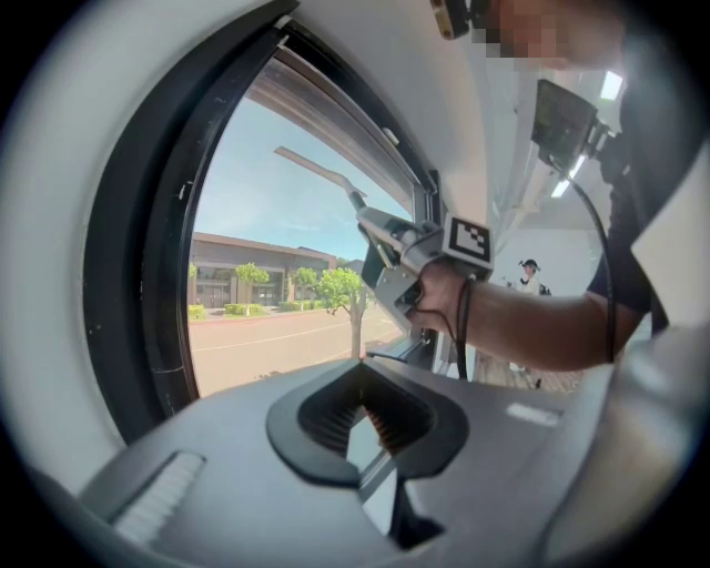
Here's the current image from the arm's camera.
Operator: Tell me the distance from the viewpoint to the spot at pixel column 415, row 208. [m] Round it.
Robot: 0.72 metres
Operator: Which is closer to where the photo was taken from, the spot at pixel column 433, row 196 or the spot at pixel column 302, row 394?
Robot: the spot at pixel column 302, row 394
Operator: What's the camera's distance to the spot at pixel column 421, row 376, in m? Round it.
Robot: 0.08 metres
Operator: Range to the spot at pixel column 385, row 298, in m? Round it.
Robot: 0.18 metres
